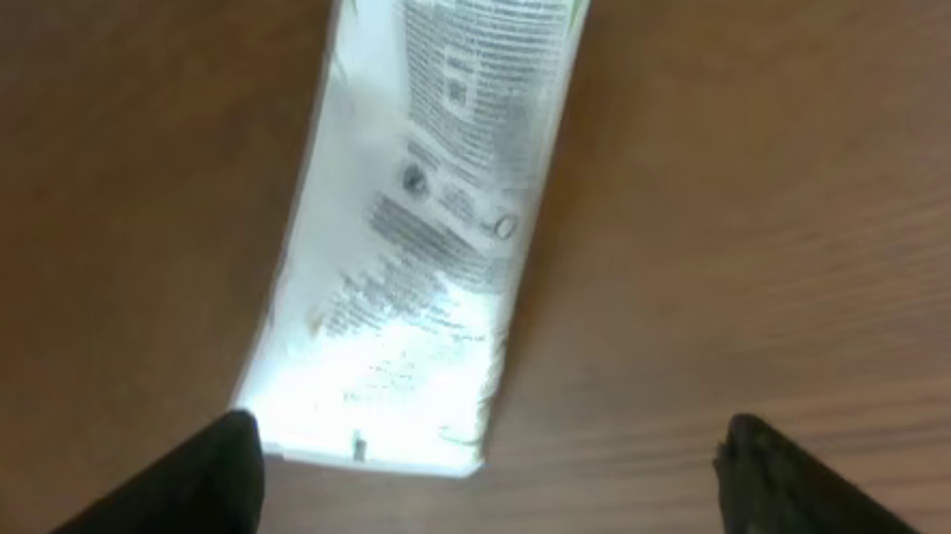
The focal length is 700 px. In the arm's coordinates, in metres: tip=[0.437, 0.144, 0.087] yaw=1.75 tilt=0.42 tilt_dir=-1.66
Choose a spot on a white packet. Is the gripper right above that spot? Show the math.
White packet: pixel (396, 140)
Going straight down, the gripper lands at: (633, 228)
Offset right in the picture ≈ -0.061 m
Offset up in the picture ≈ 0.019 m
Picture right, in the arm's axes = (cos(yaw), sin(yaw)) = (cos(1.75), sin(1.75)) = (-0.178, 0.984)
Picture up, in the arm's axes = (-sin(yaw), cos(yaw)) = (-0.984, -0.178)
Move = offset right · picture right + offset up · picture up = -0.061 · (-0.178, 0.984) + 0.019 · (-0.984, -0.178) = (-0.008, -0.063) m
Goal = tip + move = (0.437, 0.144) + (-0.008, -0.063) = (0.429, 0.081) m
Length of the move = √((-0.008)² + (-0.063)²) = 0.064 m
Lined up (within 0.02 m)? 0.064 ≥ 0.02, so no
